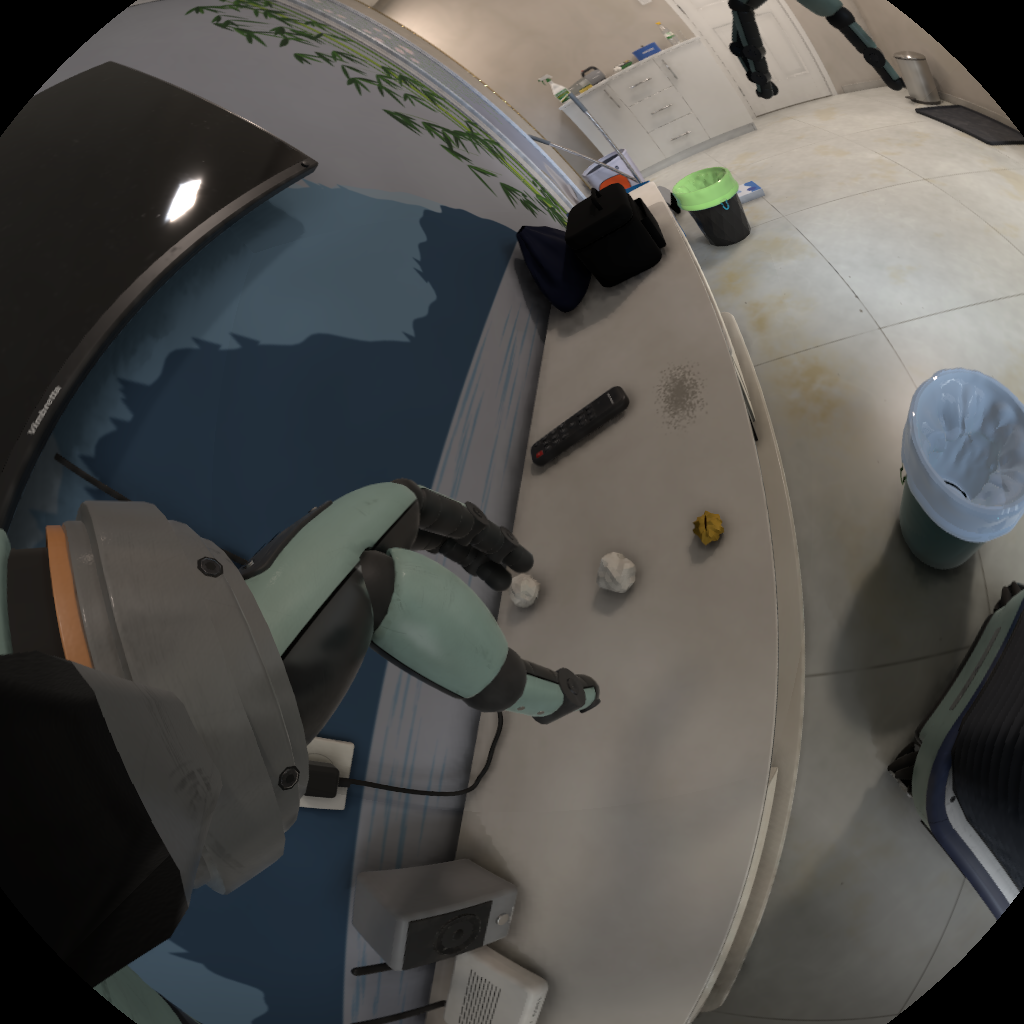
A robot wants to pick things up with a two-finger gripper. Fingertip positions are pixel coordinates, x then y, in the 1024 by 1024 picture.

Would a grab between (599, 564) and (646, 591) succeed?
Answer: Yes

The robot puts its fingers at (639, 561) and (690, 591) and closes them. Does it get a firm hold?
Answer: No

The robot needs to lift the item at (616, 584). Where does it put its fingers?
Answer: [[612, 602], [626, 546]]

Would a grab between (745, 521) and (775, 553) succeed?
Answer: No

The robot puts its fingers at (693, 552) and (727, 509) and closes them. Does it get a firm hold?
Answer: Yes

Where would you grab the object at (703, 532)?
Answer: [[691, 546], [731, 516]]

